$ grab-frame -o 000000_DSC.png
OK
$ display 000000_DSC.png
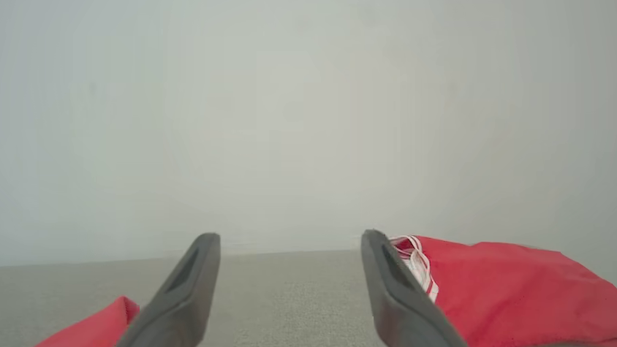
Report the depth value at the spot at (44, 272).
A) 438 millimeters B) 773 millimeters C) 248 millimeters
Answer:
A
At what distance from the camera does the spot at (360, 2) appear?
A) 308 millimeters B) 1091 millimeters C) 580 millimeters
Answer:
C
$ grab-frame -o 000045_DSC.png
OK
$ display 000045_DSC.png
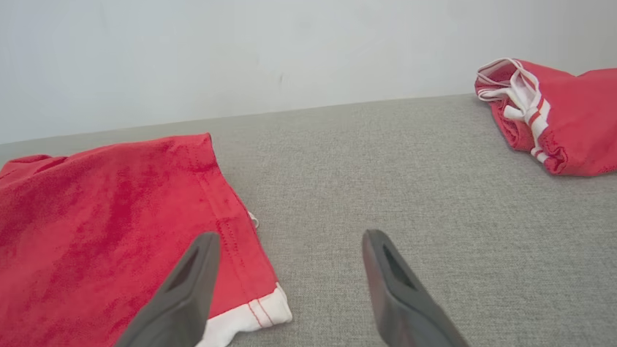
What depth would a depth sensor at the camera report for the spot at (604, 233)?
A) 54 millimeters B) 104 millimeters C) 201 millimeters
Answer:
C
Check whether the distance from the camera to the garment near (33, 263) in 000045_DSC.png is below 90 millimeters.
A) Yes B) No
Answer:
B
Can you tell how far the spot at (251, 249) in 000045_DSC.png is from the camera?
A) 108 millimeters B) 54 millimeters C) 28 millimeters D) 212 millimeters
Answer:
D
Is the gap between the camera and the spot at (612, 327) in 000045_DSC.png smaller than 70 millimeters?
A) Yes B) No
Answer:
B
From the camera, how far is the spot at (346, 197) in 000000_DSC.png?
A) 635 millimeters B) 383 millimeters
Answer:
A
